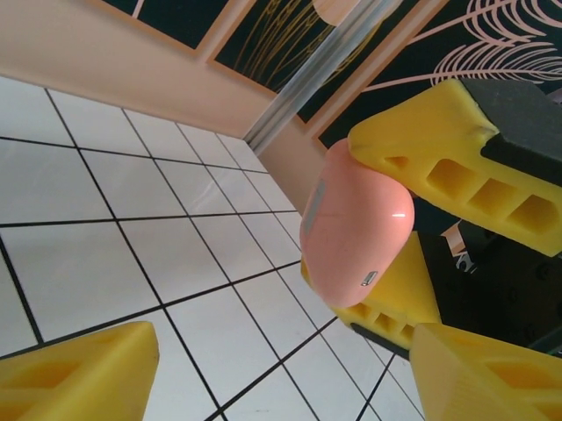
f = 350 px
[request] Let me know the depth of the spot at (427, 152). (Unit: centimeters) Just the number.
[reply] 9.2
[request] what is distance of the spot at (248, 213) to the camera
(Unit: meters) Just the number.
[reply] 0.536
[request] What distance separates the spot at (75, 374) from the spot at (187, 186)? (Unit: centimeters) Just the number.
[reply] 41.8
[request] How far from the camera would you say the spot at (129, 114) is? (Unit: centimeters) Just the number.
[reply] 49.1
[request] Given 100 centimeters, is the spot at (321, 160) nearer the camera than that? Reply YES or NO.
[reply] YES.
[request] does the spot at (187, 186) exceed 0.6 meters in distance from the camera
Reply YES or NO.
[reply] NO.
